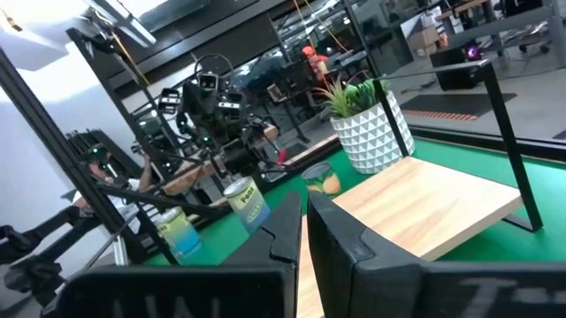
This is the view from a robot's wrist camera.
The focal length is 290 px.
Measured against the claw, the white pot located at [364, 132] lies right.
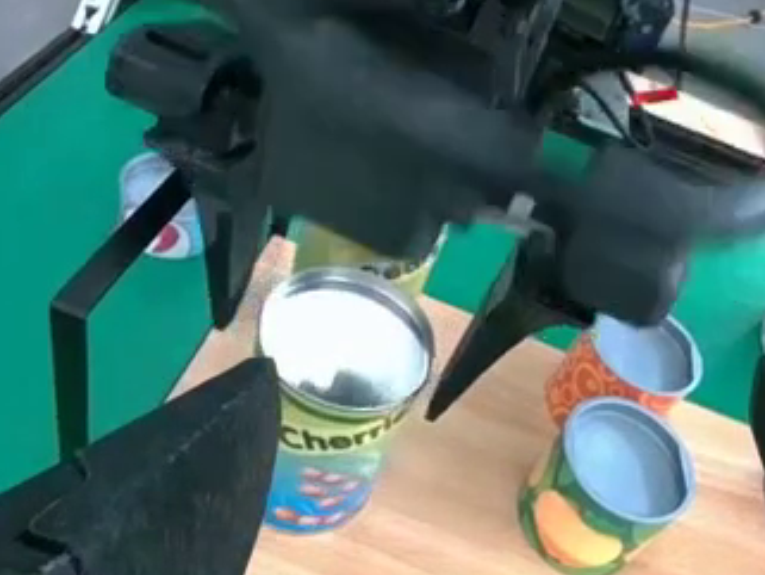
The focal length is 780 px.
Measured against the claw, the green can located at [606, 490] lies right.
